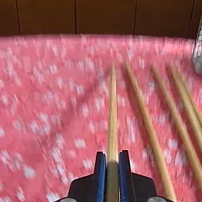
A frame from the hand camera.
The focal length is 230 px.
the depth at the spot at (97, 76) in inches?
12.8 inches.

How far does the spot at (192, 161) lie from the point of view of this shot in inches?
8.3 inches.

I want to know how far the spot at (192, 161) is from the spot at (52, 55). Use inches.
10.4 inches.

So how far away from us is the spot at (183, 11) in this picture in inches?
54.4 inches.

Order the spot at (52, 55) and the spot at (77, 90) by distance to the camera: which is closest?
The spot at (77, 90).

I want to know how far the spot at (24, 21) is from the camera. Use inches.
55.8 inches.

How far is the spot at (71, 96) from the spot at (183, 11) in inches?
53.8 inches.

